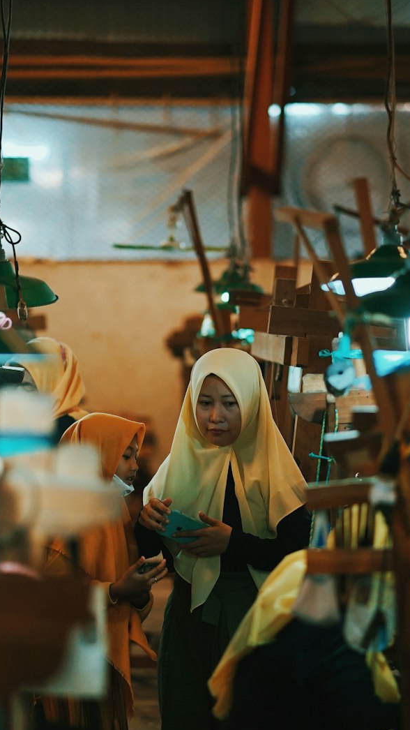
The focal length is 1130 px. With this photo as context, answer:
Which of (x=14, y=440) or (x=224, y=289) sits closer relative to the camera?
(x=14, y=440)

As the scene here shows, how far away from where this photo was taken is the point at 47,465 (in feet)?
7.04

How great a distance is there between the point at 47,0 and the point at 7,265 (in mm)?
7243

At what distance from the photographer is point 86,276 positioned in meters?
11.0

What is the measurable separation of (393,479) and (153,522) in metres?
1.55

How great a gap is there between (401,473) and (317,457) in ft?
6.87

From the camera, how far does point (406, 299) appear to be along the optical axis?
2.72 metres

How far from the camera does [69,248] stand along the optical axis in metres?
10.9

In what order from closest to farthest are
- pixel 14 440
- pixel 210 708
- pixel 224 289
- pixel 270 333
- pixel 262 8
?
pixel 14 440, pixel 210 708, pixel 270 333, pixel 224 289, pixel 262 8

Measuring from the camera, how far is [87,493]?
80.5 inches

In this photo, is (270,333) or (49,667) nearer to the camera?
(49,667)

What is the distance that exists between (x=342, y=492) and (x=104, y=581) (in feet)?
4.95

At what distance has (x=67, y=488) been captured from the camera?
206 centimetres

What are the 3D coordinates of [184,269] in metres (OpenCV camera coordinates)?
(-0.20, -0.93, 11.06)

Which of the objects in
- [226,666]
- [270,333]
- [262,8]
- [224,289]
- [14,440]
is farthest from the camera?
[262,8]

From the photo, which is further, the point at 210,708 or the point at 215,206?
the point at 215,206

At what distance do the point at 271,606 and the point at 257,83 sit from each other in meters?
7.94

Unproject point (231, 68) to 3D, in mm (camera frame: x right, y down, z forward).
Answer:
(242, -2717, 10530)

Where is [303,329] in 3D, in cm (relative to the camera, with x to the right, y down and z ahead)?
(39, -14, 445)

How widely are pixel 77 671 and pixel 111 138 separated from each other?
9.26 metres

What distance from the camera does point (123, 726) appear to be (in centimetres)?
360

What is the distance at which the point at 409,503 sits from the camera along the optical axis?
231 cm

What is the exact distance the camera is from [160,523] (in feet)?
12.2
